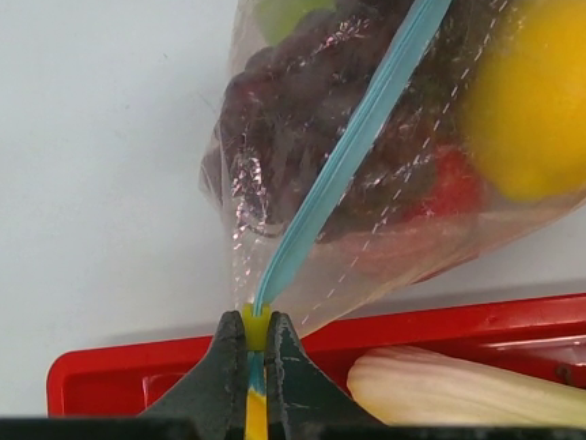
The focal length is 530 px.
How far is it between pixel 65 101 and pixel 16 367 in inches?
8.66

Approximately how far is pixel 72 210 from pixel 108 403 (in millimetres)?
166

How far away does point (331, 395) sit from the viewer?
8.8cm

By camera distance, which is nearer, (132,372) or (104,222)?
(132,372)

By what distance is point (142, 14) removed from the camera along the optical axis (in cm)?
42.3

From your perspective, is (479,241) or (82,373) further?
(82,373)

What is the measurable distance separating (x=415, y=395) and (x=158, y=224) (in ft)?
0.739

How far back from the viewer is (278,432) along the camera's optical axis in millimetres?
72

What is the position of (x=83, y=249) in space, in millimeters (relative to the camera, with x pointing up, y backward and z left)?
(-23, -407, 164)

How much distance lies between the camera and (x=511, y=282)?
0.310 m

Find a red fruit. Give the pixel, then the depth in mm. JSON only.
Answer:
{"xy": [441, 192], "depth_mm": 196}

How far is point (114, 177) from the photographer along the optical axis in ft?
1.338

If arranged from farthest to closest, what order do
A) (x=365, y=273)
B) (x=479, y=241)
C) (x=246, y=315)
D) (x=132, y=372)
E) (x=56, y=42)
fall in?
(x=56, y=42)
(x=132, y=372)
(x=479, y=241)
(x=365, y=273)
(x=246, y=315)

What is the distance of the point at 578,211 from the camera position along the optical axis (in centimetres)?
30.6

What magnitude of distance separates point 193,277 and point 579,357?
0.244m

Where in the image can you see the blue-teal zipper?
(363,138)

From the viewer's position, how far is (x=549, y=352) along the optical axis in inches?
11.44

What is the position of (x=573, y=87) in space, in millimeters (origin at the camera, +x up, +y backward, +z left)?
(44, -188, -94)

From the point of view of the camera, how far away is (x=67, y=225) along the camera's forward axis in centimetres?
41.5
